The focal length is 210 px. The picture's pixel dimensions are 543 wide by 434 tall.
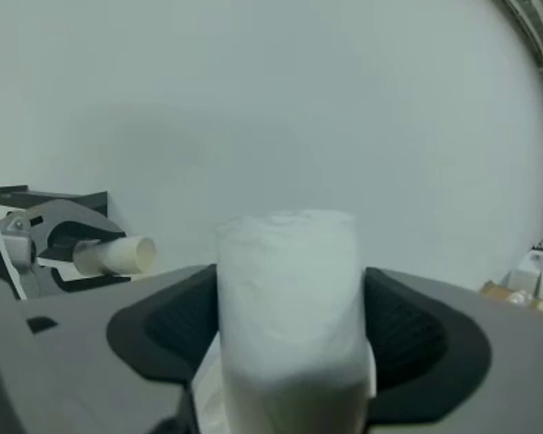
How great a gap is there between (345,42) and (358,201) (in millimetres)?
354

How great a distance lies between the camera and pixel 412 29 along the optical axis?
368 mm

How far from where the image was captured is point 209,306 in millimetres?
91

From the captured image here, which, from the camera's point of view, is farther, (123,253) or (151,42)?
(151,42)

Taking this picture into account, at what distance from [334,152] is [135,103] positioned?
1.195 feet

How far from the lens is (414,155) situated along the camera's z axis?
0.434 m

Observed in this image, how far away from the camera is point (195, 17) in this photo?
10.18 inches

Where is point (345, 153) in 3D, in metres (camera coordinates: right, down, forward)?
(0.148, -0.121, 0.383)

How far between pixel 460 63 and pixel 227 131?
0.848 metres

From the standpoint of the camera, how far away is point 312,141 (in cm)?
36.0

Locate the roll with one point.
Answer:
[290,337]

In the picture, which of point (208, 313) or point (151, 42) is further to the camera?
point (151, 42)

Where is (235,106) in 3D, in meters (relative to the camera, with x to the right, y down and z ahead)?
(-0.063, -0.181, 0.315)

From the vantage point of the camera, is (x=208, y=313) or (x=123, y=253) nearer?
(x=208, y=313)

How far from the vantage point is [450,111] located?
451 mm

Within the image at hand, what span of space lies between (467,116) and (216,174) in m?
0.807

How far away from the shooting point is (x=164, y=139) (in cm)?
30.1

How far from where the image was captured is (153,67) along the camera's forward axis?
0.267m
